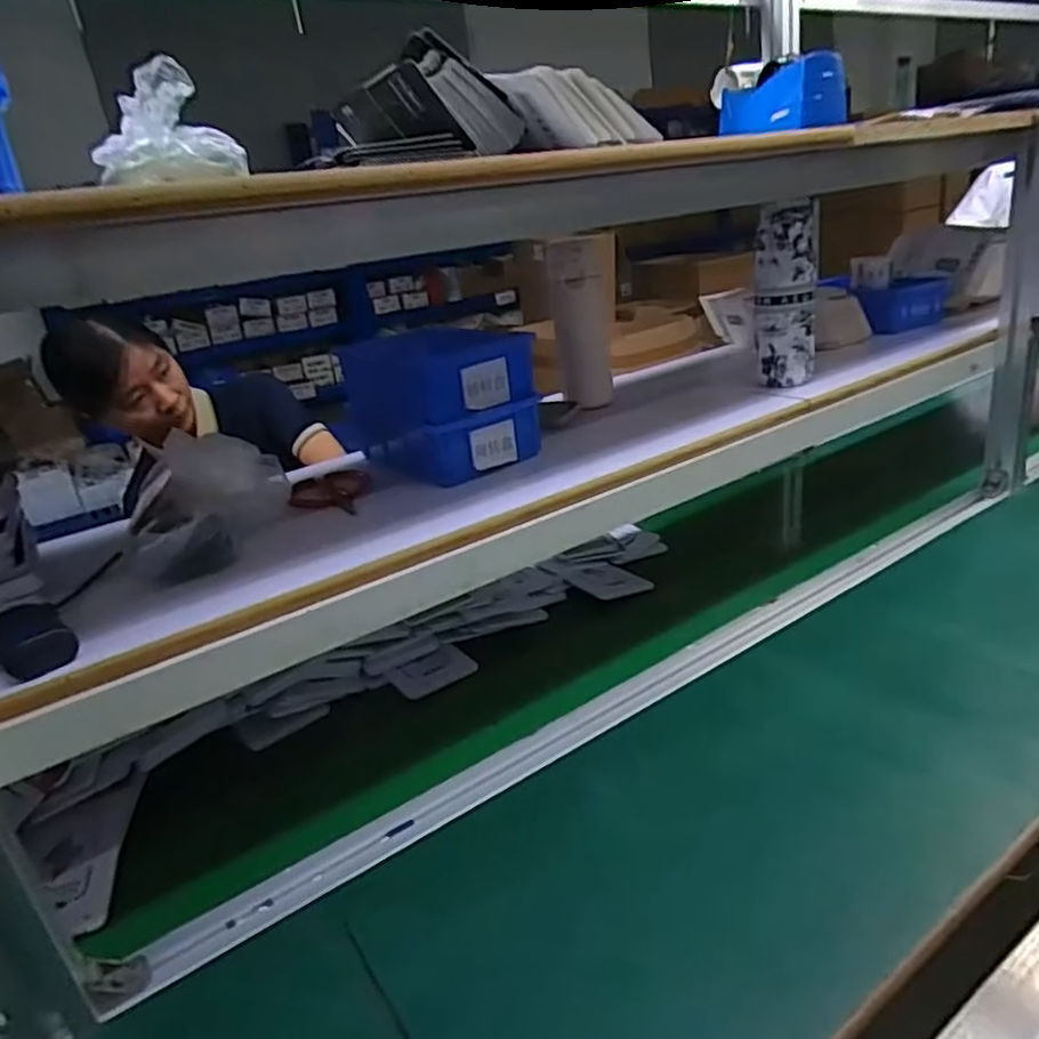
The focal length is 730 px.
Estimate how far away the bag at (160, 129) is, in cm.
43.0
